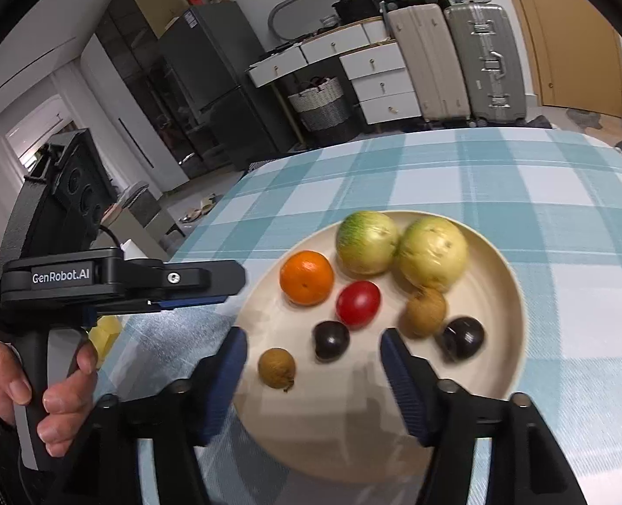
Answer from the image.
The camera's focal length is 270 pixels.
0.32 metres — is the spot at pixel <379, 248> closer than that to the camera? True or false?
true
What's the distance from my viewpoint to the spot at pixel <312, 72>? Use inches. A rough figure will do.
70 inches
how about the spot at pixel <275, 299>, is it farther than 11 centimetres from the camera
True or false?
true
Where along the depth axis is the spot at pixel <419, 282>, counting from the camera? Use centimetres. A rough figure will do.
15 centimetres
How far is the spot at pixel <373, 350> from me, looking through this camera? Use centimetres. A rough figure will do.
16 centimetres
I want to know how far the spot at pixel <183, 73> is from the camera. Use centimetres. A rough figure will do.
179 centimetres
